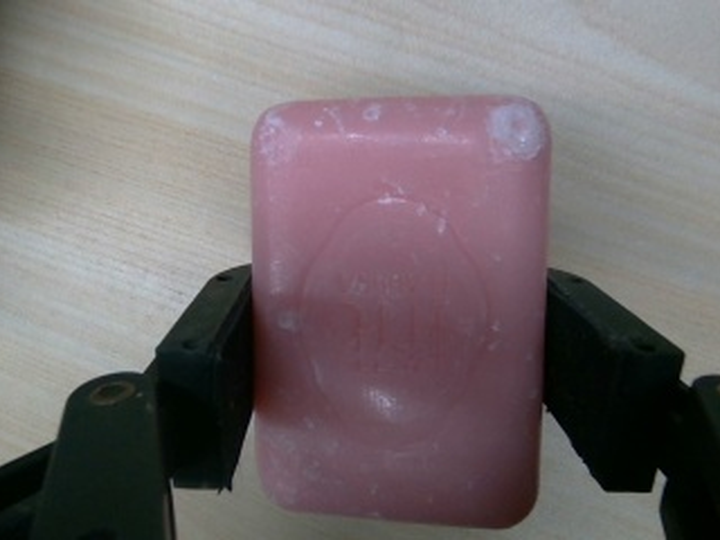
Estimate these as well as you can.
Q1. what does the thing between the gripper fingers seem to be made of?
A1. It looks like solid soap with a smooth, slightly waxy finish.

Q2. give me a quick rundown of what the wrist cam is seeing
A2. A pink, rounded rectangular bar that looks like soap sits between two dark gripper fingers. It has a faint oval imprint on its face and some whitish marks, mostly near the top corners. Behind it is a pale wood-grain surface.

Q3. Find the distance between the pink soap bar at pixel <399, 309> and the camera. [inches] Digits only.
A3. 3.2

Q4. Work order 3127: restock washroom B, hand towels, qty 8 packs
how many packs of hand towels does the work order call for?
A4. The work order calls for 8 packs of hand towels.

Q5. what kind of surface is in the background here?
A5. Light wood-grain surface

Q6. Let me check the distance from the pink soap bar at pixel <399, 309> to point <444, 379>. [inches] Digits only.
A6. 0.5

